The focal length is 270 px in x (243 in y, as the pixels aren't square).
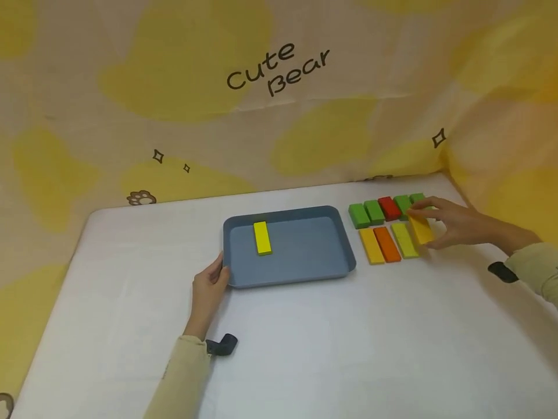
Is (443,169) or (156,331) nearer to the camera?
(156,331)

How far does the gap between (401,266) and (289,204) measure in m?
0.29

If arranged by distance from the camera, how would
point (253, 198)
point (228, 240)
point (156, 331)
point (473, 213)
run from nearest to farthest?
point (473, 213) < point (156, 331) < point (228, 240) < point (253, 198)

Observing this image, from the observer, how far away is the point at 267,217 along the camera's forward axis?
26.49 inches

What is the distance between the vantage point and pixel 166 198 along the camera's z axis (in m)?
0.72

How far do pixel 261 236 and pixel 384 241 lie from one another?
0.894 feet

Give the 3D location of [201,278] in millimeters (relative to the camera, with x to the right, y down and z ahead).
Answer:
(-153, 150, 532)

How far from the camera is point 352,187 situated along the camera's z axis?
72.1cm

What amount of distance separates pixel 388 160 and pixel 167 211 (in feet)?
1.88

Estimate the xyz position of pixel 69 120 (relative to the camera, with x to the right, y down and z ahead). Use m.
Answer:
(-0.393, -0.186, 0.488)

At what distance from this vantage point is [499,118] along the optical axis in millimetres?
536

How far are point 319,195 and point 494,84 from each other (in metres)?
0.40

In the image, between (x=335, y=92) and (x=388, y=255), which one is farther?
(x=388, y=255)

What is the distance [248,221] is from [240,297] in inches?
7.89

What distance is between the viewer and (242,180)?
70.0cm

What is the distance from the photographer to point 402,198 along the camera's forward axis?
0.68m

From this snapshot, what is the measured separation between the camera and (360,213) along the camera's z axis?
65.4 centimetres

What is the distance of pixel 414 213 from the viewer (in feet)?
1.89

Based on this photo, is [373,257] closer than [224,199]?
Yes

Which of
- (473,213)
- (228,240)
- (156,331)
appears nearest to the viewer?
(473,213)

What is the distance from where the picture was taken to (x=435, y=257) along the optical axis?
60.7 cm

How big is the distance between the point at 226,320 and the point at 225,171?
371mm

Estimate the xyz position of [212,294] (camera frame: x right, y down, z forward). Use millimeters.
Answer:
(-126, 179, 513)
